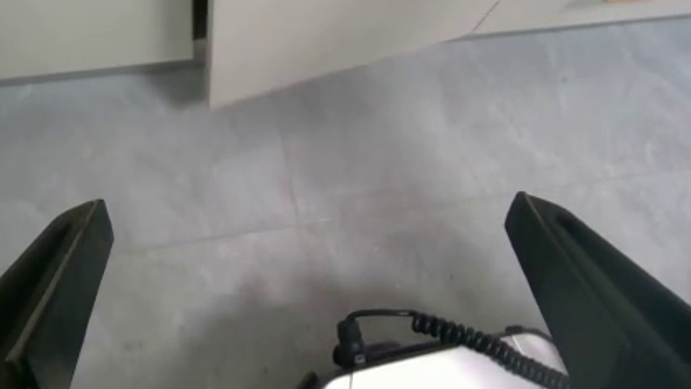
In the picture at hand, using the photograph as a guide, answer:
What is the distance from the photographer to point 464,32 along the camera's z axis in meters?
0.78

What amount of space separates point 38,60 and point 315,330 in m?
0.49

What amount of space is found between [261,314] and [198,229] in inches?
5.85

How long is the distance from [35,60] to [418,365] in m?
0.56

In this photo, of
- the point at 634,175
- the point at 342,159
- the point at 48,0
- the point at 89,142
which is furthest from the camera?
the point at 634,175

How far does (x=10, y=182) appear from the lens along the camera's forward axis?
2.245 ft

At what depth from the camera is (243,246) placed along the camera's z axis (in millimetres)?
754

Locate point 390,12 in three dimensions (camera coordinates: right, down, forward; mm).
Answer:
(50, -216, 674)

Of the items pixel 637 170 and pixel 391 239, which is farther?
pixel 637 170

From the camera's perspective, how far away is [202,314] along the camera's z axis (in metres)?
0.71

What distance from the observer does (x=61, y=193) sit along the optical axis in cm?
70.0

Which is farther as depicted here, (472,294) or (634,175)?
(634,175)

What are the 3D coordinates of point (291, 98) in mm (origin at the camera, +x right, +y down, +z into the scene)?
(-86, -146, 832)

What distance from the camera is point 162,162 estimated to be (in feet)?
2.46

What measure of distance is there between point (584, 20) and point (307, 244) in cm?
52.6

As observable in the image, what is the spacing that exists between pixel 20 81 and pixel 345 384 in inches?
23.87

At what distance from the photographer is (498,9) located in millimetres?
762

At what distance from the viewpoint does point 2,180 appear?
2.237ft

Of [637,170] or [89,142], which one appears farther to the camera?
[637,170]

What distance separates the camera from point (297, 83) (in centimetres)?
83.9

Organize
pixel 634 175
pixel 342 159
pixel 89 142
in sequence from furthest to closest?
pixel 634 175 → pixel 342 159 → pixel 89 142

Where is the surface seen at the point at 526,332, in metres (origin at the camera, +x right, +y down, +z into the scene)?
(0.197, 0.152, 0.611)

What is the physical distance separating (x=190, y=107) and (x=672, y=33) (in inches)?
33.45
